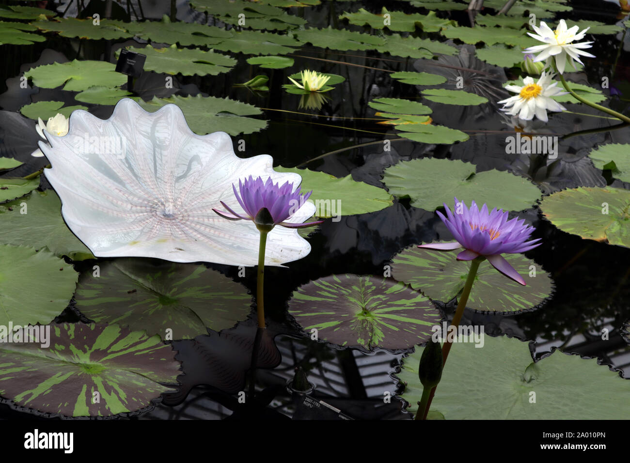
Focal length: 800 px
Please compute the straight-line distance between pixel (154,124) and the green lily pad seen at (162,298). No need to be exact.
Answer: 0.4m.
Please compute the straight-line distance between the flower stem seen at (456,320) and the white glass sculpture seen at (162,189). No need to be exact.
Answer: 0.6m.
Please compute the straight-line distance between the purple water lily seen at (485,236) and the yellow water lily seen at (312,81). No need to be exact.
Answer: 1.5m.
